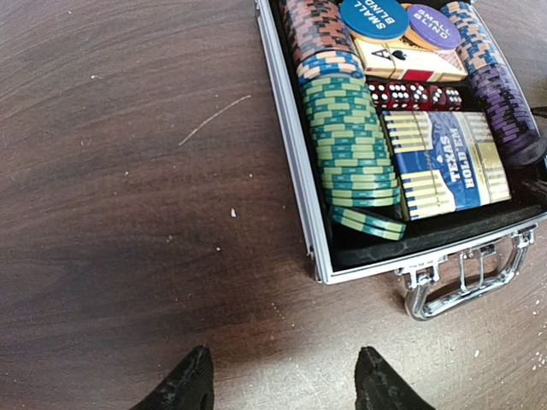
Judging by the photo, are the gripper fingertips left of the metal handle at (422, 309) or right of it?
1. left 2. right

1. left

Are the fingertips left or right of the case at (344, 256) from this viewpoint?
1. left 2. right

1. left

